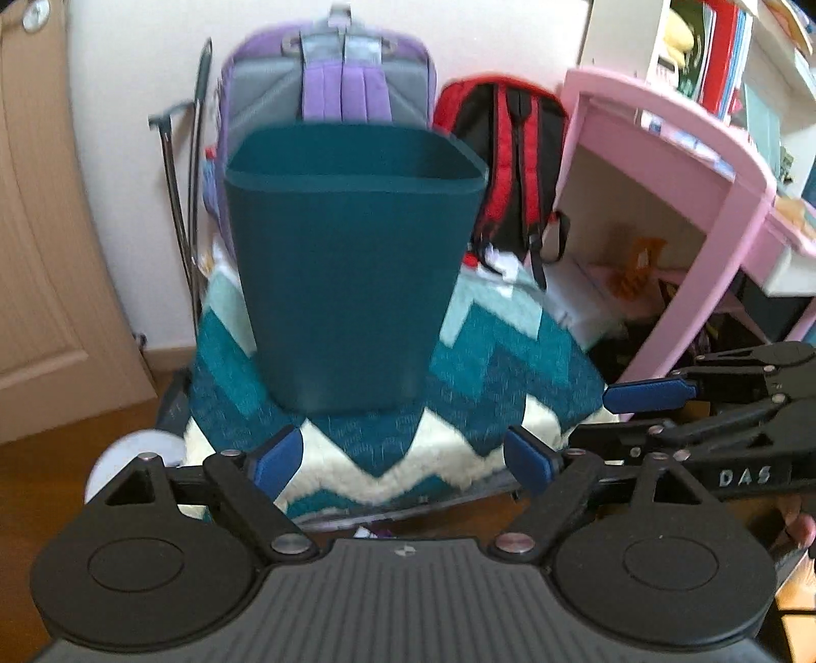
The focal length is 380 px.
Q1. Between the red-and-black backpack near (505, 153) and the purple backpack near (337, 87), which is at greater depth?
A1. red-and-black backpack

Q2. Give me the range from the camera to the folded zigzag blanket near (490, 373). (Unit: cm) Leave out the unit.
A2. 53.6

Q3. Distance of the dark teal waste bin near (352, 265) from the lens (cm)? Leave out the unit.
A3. 29.5

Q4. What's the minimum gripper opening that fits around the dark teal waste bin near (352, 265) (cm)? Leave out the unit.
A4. 19.3

